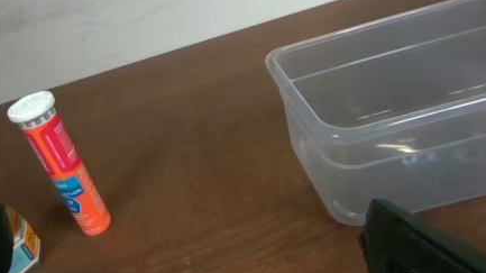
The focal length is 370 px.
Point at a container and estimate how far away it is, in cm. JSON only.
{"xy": [415, 89], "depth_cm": 34.8}
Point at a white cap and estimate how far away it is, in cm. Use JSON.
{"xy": [36, 102], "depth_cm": 26.4}
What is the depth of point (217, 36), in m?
0.638
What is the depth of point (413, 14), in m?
0.314
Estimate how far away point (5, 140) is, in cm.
51.4
